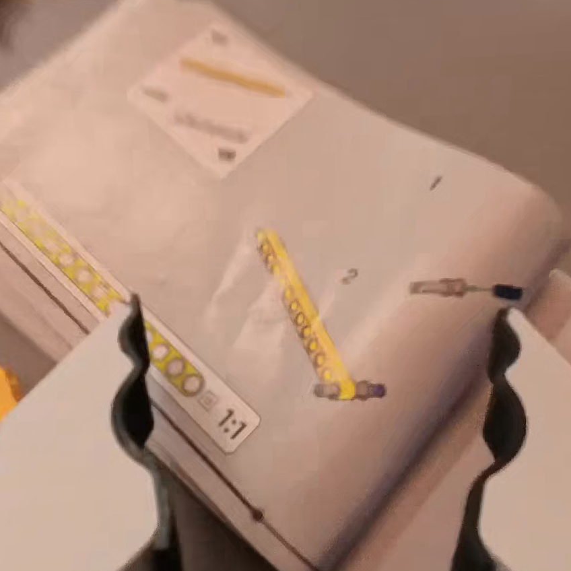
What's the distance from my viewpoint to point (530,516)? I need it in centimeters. Approximately 6.9 centimeters
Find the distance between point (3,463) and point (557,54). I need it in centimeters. Approximately 22.9 centimeters
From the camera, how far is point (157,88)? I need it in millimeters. Approximately 215 millimeters
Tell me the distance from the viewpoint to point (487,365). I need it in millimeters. Approximately 101 millimeters
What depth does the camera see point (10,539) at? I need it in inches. Approximately 2.8 inches
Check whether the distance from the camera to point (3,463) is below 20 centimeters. Yes
